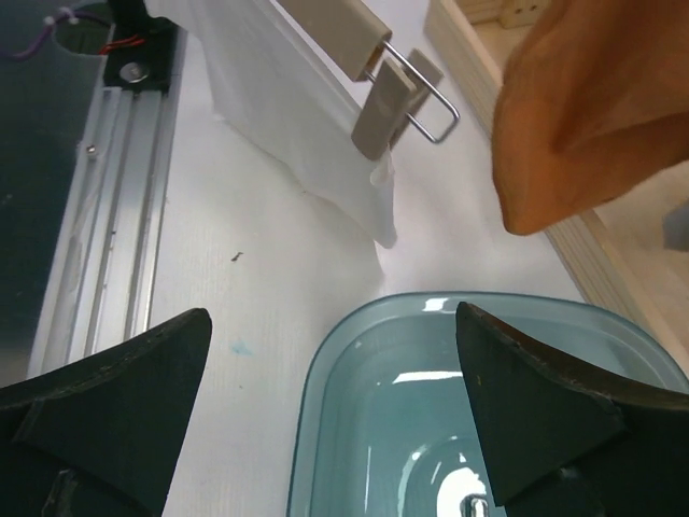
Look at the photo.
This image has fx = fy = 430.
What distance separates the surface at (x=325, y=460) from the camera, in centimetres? It's 29.0 cm away.
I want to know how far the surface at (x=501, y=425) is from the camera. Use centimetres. The camera is 10.6 cm from the surface at (x=501, y=425).
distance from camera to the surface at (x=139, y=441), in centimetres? 10.0 cm.
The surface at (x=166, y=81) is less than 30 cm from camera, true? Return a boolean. false
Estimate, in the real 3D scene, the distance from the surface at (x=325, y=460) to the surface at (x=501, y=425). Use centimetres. 21.4 cm
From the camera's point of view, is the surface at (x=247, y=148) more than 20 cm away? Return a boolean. true
